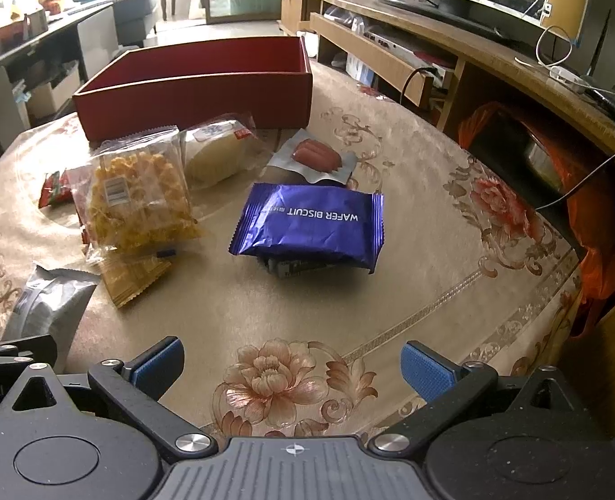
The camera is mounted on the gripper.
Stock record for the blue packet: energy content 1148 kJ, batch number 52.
1. Of the spot at column 63, row 107 and the red box at pixel column 196, row 92, which is a longer way from the camera? Answer in a sentence.
Between the spot at column 63, row 107 and the red box at pixel column 196, row 92, the greater distance from the camera belongs to the spot at column 63, row 107.
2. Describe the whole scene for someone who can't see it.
Several packaged snacks are spread over a table with a shiny, flower-patterned covering, and an open container stands behind them. A black gripper with blue pads reaches in from the bottom edge. Wooden furniture with cables and electronics is on the right.
3. what depth is the blue wafer packet at pixel column 314, row 227 at
No need to be exact. Answer in a sentence.
In this image, the depth of the blue wafer packet at pixel column 314, row 227 is roughly 9 in.
4. the point at pixel column 316, row 160 or the spot at column 232, row 429 nearer to camera
Answer in a sentence.
Between the point at pixel column 316, row 160 and the spot at column 232, row 429, the lens is nearest to the spot at column 232, row 429.
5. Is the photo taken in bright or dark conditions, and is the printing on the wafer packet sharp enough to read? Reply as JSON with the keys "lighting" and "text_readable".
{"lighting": "bright", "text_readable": true}
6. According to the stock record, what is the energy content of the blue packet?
The blue packet's energy content is 1148 kJ.
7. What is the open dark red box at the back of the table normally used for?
Holding or storing items
